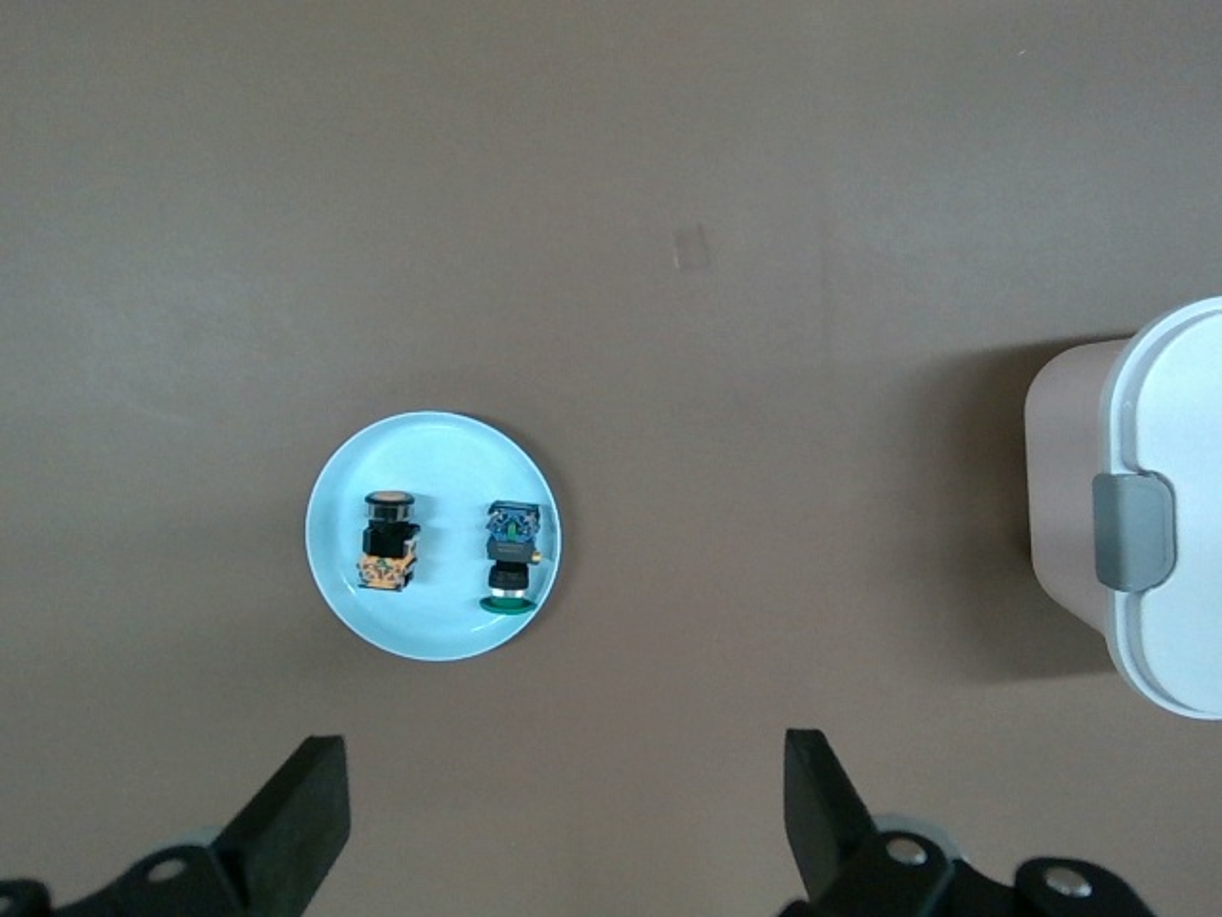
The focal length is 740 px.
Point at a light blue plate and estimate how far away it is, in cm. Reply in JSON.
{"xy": [455, 463], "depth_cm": 53.9}
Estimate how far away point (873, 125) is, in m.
0.513
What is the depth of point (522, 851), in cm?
58.0
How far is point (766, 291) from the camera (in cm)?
52.7
